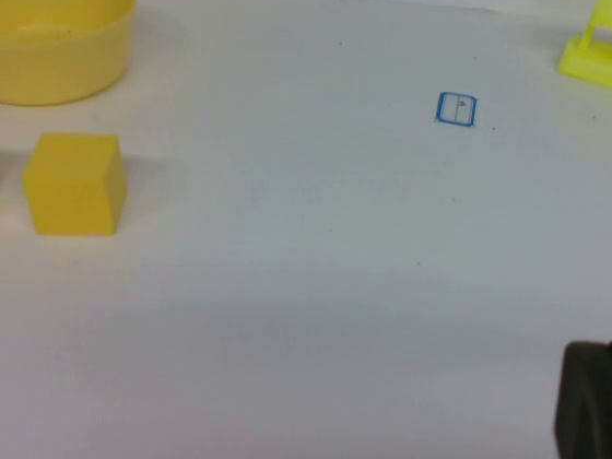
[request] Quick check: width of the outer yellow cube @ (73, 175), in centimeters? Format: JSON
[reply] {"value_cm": 5}
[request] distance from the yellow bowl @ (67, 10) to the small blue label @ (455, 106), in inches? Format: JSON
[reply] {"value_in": 11}
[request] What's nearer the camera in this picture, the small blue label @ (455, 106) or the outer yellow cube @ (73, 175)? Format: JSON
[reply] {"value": "outer yellow cube"}
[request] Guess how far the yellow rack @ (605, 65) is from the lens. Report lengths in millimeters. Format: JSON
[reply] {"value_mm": 482}
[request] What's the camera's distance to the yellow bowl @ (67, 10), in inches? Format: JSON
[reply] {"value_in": 18}
